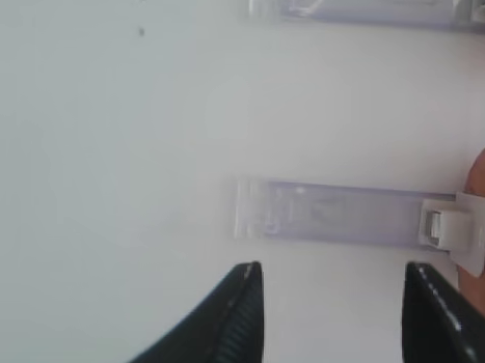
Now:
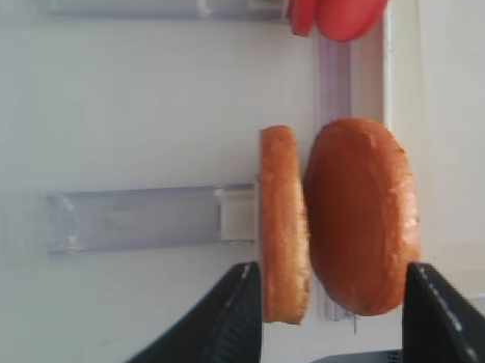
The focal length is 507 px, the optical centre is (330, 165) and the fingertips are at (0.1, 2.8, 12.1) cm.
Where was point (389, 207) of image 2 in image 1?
out of view
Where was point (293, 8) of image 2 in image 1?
out of view
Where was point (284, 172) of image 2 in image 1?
out of view
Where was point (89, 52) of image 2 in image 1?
[319, 53]
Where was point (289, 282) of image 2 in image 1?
out of view
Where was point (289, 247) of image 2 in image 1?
out of view
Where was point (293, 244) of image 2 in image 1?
out of view
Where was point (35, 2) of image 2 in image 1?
[279, 3]
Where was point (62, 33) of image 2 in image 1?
[297, 34]
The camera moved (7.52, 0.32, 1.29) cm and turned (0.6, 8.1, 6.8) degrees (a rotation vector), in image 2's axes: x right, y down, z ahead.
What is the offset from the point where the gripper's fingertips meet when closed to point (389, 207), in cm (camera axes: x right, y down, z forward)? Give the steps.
Same point in image 1: out of view, so can't triangulate
Depth by eye ≈ 20.5 cm
Right of the camera = (x - centre x) · depth / focal length = (389 - 330) · 20.5 / 507 = 2.4 cm
Down from the camera = (y - centre y) · depth / focal length = (207 - 165) · 20.5 / 507 = 1.7 cm
Offset = (right, down, depth) - fingertips = (2.4, 1.7, 20.5) - (0.1, 2.8, 12.1) = (2.3, -1.1, 8.4) cm
Between the fingers? no
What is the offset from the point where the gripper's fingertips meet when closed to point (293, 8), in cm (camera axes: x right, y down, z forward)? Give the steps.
Same point in image 1: out of view, so can't triangulate
Depth by eye ≈ 25.6 cm
Right of the camera = (x - centre x) · depth / focal length = (293 - 330) · 25.6 / 507 = -1.9 cm
Down from the camera = (y - centre y) · depth / focal length = (8 - 165) · 25.6 / 507 = -7.9 cm
Offset = (right, down, depth) - fingertips = (-1.9, -7.9, 25.6) - (0.1, 2.8, 12.1) = (-2.0, -10.7, 13.5) cm
Between the fingers? no
